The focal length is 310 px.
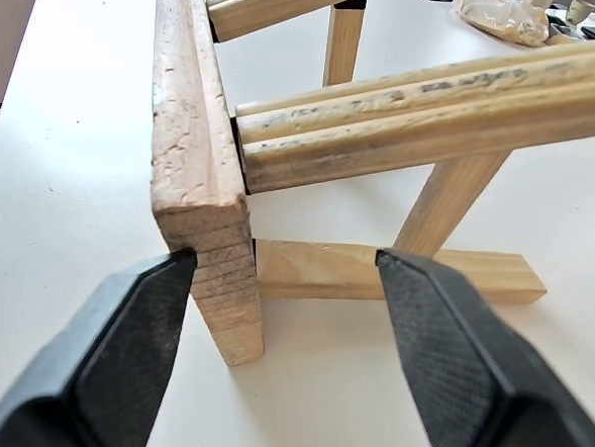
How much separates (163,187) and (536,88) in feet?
0.348

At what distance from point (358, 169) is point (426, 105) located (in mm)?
25

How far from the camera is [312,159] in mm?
91

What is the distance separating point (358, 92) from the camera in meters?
0.094

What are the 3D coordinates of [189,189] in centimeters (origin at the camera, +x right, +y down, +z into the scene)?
(-2.9, -0.9, 8.2)

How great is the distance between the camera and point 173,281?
0.265 ft

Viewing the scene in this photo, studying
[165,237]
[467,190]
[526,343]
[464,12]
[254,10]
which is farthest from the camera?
[464,12]

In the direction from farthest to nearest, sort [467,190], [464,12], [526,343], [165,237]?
[464,12], [467,190], [165,237], [526,343]

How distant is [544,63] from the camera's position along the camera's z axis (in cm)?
9.0

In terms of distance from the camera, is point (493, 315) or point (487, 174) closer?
point (493, 315)

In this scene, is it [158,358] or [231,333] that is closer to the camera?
[158,358]

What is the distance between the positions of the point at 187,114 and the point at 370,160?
5.8 centimetres

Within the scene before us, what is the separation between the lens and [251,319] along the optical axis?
0.126 m

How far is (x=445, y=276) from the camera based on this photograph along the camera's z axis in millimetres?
70

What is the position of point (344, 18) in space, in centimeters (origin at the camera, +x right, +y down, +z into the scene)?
(3.4, -14.7, 23.0)

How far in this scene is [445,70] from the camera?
0.093 metres

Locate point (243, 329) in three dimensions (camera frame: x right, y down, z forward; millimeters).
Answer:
(-23, 46, 130)

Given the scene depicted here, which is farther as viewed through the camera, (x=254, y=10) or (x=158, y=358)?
(x=254, y=10)

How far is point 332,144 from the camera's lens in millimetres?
88

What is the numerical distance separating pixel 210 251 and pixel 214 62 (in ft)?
0.278

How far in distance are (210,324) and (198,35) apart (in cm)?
12.2

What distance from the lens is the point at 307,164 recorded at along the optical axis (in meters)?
0.091
